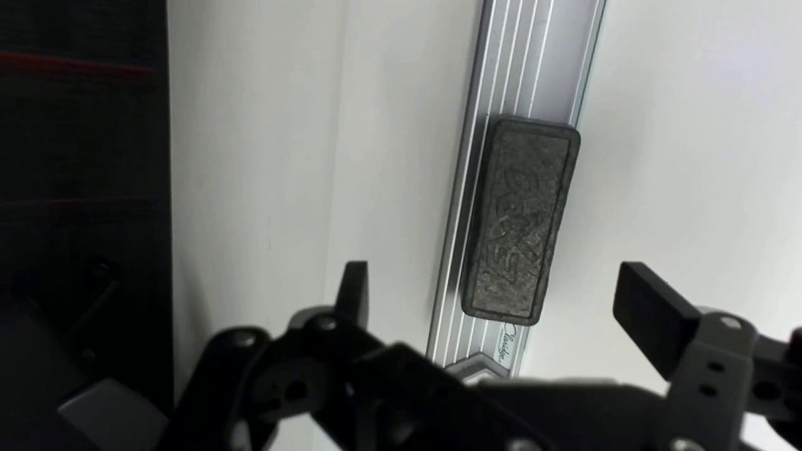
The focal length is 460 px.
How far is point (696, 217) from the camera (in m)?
0.261
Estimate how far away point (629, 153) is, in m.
0.288
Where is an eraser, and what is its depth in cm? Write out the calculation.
Pixel: (523, 219)
Opposite edges: (494, 321), (537, 120)
Size in pixels = sqrt((537 - 494)^2 + (321 - 120)^2) = 206 px
Actual size: about 12.8 cm
Distance from the camera = focal length * actual size / size in pixels = 460 * 12.8 / 206 = 28.6 cm
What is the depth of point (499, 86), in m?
0.289
